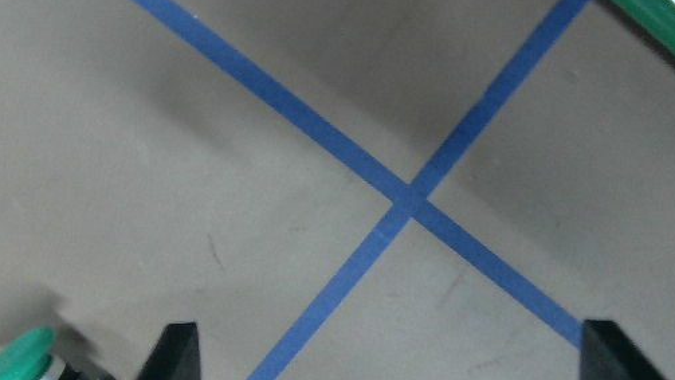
State the gripper-frame displacement from the fingertips to the green button at x=16, y=368.
1) right by 0.13 meters; down by 0.05 meters; forward by 0.07 meters
2) left by 0.13 meters; down by 0.05 meters; forward by 0.07 meters
3) right by 0.13 meters; up by 0.05 meters; forward by 0.07 meters
4) left by 0.13 meters; up by 0.05 meters; forward by 0.07 meters
2
